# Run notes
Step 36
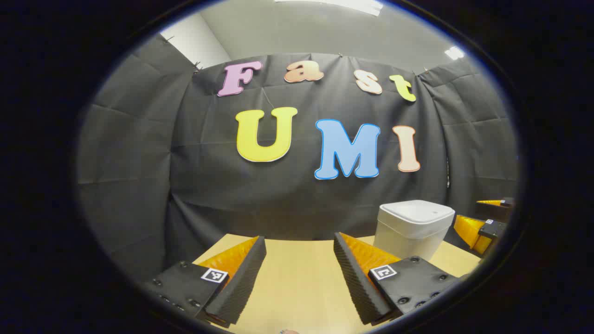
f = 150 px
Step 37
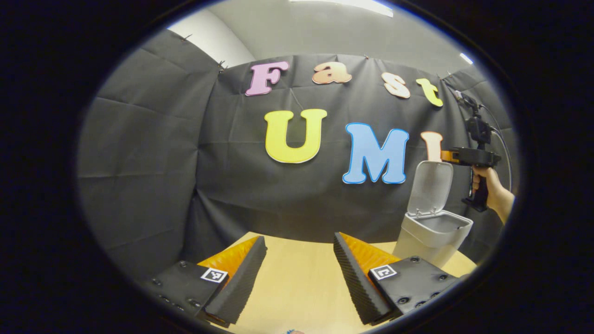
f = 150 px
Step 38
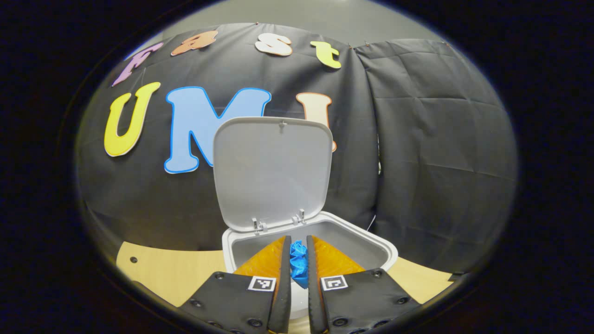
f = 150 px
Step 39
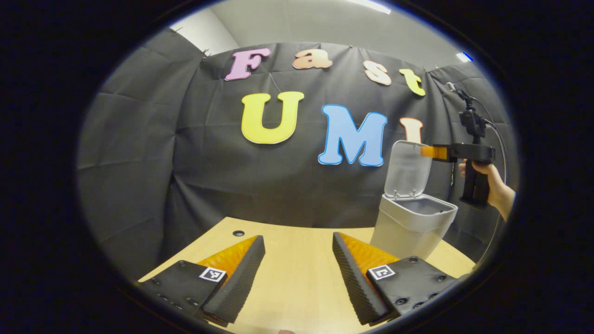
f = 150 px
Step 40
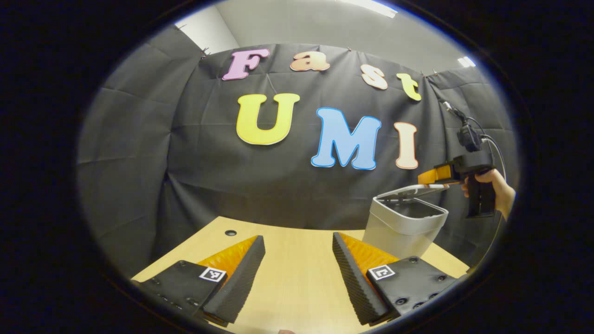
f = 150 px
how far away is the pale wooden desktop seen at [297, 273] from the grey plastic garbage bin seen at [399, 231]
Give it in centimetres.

37.7 centimetres

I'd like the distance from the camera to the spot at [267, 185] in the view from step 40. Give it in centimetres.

78.1 centimetres

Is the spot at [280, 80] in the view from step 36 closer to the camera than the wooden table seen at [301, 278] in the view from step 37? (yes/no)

no

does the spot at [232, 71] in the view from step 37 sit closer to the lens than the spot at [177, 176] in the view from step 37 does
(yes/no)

no

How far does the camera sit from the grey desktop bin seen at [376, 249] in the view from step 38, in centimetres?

18.8 centimetres

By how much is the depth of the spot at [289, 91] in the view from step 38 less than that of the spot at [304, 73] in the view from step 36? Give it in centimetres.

21.8 centimetres

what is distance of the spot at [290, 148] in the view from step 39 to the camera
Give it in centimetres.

76.6 centimetres

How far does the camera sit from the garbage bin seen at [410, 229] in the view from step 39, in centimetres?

26.7 centimetres

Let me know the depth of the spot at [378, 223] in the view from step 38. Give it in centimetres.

81.0 centimetres

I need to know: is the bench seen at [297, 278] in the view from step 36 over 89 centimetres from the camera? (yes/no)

no

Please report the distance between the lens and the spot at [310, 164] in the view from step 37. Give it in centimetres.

78.2 centimetres

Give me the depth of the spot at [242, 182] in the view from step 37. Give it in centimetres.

83.9 centimetres

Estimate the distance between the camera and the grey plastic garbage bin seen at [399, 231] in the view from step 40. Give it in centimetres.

28.6 centimetres

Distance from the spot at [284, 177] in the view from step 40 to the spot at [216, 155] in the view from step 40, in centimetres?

42.2 centimetres

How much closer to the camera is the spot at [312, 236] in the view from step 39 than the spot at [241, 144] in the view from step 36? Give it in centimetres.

11.2 centimetres

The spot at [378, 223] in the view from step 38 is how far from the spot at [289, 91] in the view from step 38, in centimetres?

102.7 centimetres

